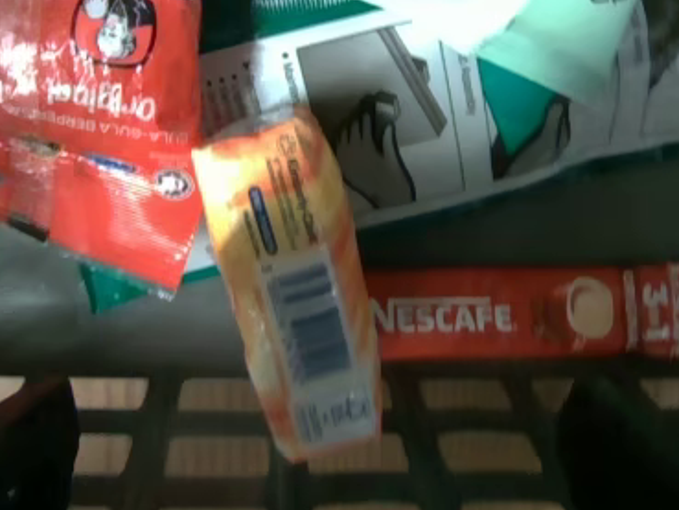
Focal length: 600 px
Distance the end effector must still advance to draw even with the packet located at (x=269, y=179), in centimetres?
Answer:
About 2.8 cm.
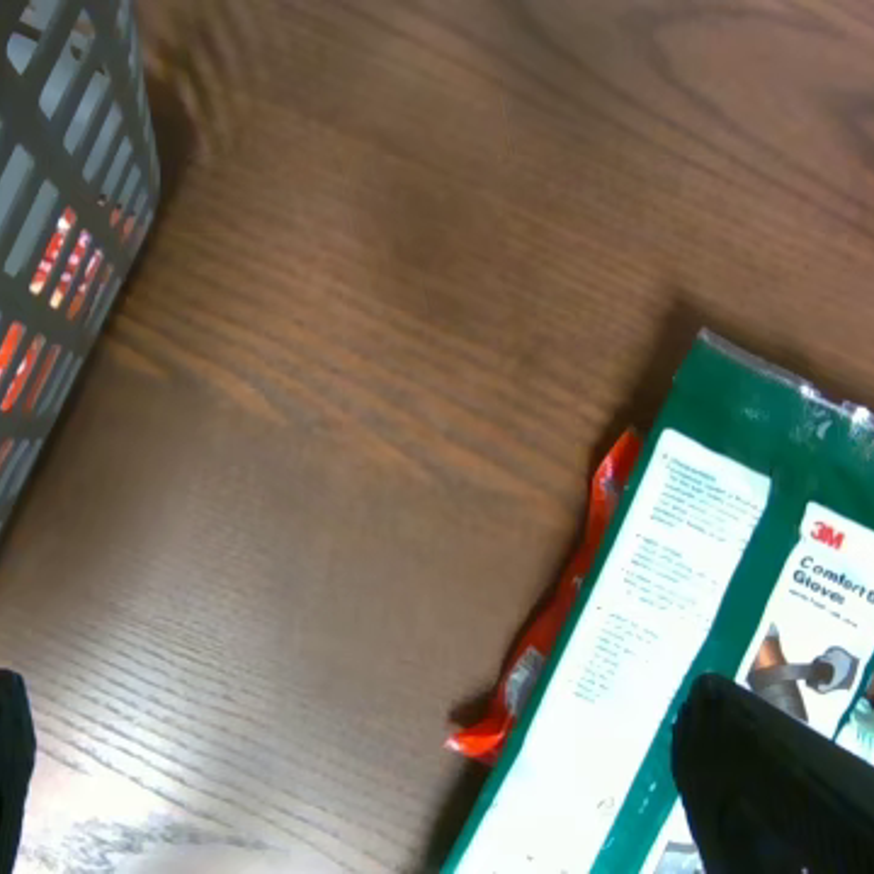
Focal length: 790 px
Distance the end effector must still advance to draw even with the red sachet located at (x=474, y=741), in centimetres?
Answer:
About 18.9 cm.
